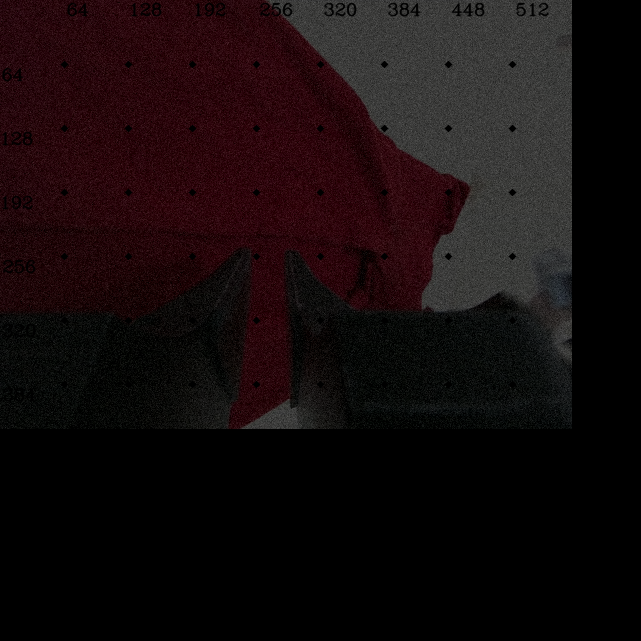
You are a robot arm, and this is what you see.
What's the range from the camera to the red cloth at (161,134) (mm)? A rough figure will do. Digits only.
154
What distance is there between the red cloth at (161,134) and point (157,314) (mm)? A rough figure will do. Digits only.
98
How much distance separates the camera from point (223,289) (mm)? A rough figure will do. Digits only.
97
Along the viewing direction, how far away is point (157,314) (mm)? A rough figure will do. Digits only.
79
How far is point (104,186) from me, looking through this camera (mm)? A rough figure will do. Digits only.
139
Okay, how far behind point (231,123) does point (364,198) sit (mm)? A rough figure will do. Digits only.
126
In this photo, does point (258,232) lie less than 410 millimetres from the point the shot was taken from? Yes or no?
Yes.
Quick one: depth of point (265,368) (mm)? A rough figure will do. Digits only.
235
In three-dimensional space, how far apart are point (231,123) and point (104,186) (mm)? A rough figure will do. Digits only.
74
